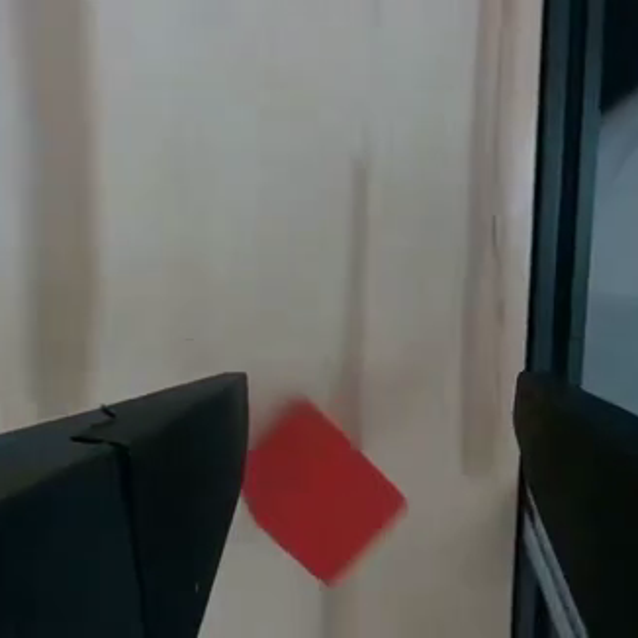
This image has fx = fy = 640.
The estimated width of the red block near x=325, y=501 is 37 millimetres.
